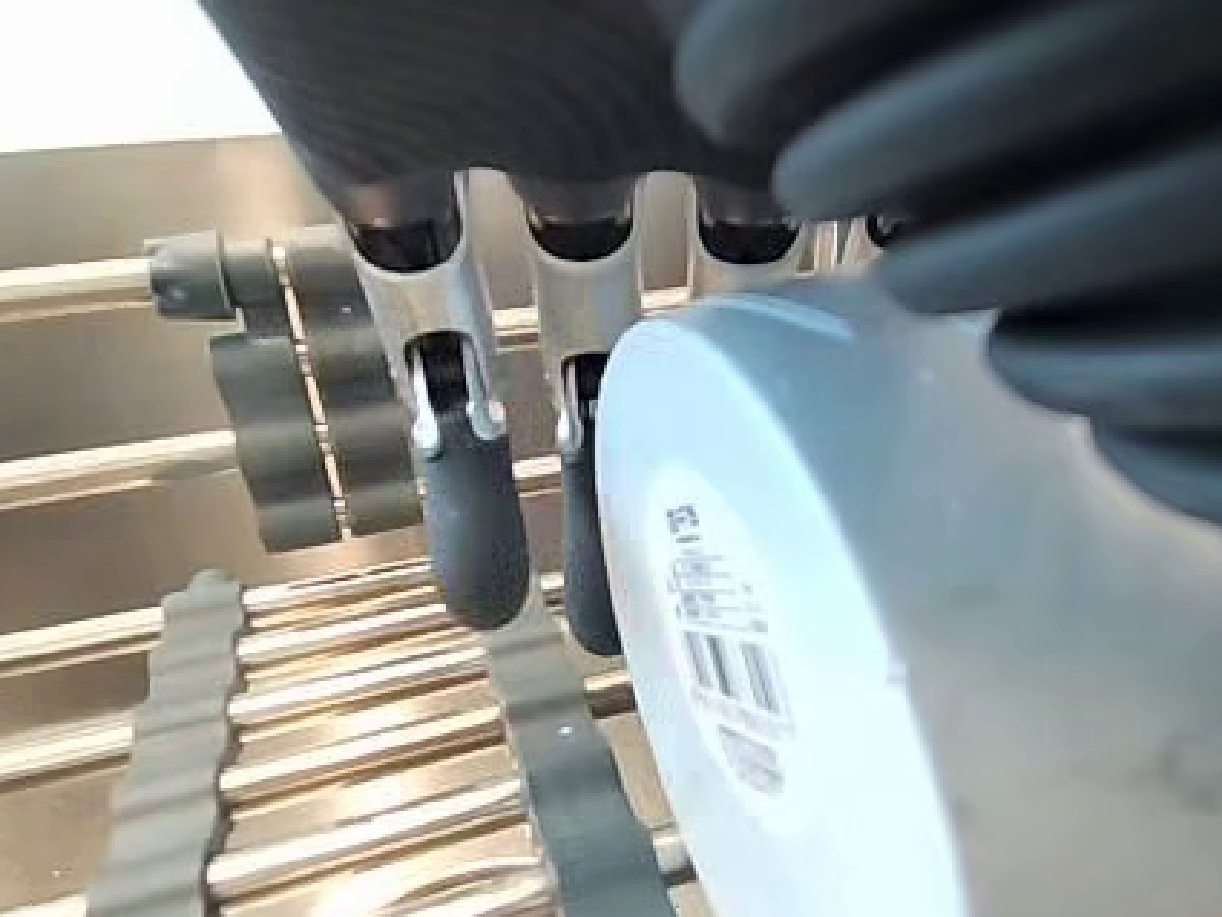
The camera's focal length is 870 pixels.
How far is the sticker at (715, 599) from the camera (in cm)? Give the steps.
True size ≈ 3.0 cm
Edges: (690, 474), (757, 804)
Size in pixels = √((757 - 690)² + (804 - 474)²) = 337 px
Depth = focal length × true size / size in pixels = 870 × 3.0 / 337 = 7.7 cm
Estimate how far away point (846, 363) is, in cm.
6.4
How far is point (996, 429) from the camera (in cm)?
6.1
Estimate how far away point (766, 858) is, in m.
0.079
